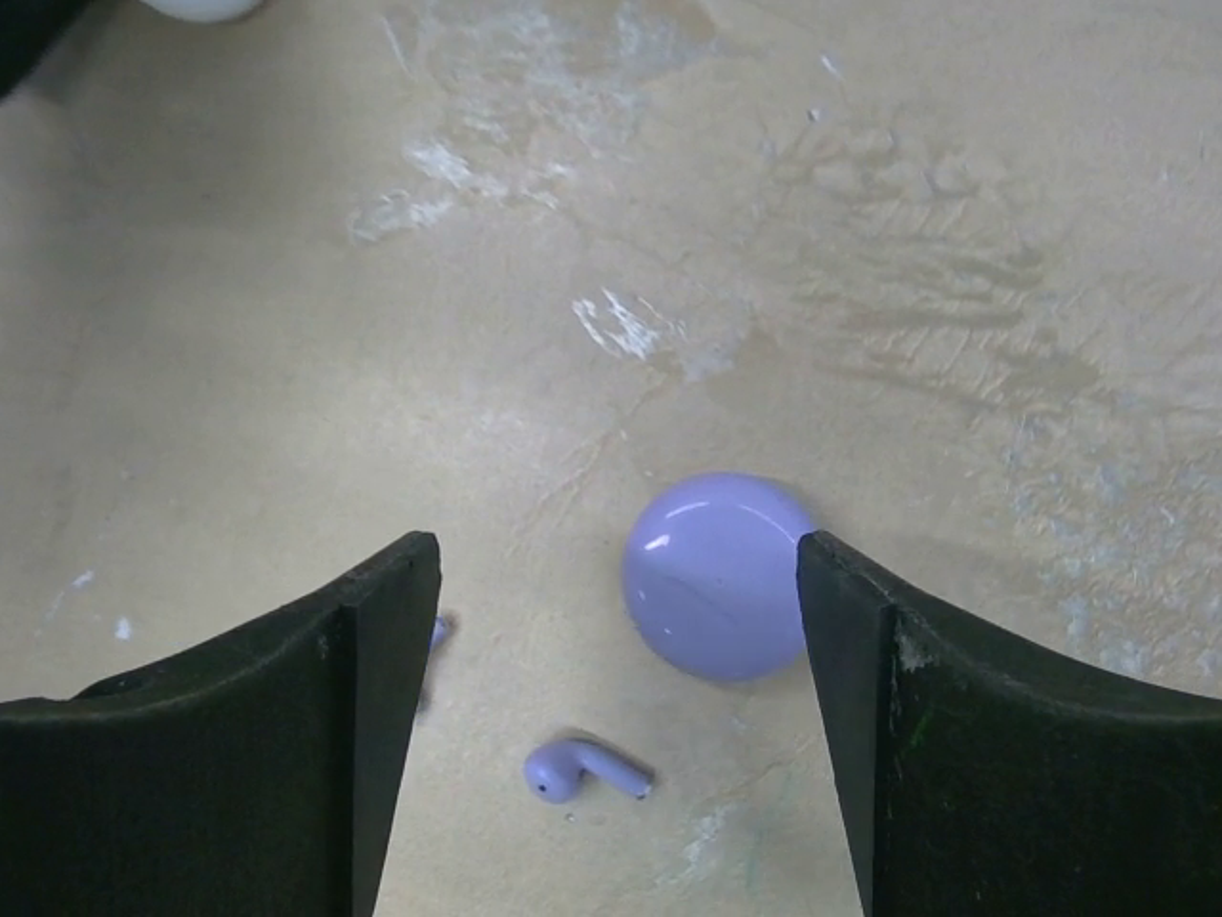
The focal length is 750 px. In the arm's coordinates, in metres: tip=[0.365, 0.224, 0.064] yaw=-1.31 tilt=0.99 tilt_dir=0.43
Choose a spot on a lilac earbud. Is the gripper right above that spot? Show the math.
Lilac earbud: pixel (554, 768)
Where the gripper would land: (640, 545)
Error right in the image ≈ -0.027 m
Error up in the image ≈ -0.057 m
Image right, in the arm's axes = (cos(yaw), sin(yaw)) = (cos(-1.31), sin(-1.31)) = (0.258, -0.966)
Image up, in the arm's axes = (-sin(yaw), cos(yaw)) = (0.966, 0.258)
Move = error right * image right + error up * image up = -0.027 * (0.258, -0.966) + (-0.057) * (0.966, 0.258) = (-0.062, 0.011) m
Goal = tip + move = (0.365, 0.224) + (-0.062, 0.011) = (0.303, 0.235) m
Distance to move = sqrt((-0.062)^2 + 0.011^2) = 0.063 m
Lined up (within 0.02 m)? 0.063 >= 0.02, so no
